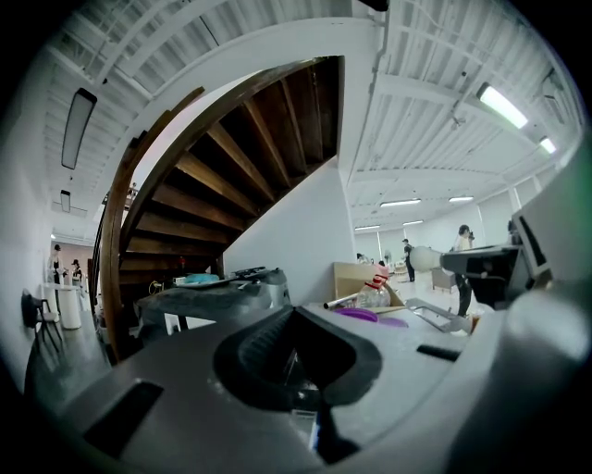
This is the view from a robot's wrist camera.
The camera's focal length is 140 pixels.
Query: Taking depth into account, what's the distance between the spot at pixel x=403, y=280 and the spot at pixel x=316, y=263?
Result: approximately 5.0 metres
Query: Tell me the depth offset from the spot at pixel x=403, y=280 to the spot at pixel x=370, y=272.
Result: approximately -3.0 metres
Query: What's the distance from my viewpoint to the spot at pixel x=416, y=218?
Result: approximately 4.2 metres
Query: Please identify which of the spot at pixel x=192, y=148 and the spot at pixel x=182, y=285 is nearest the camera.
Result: the spot at pixel x=182, y=285
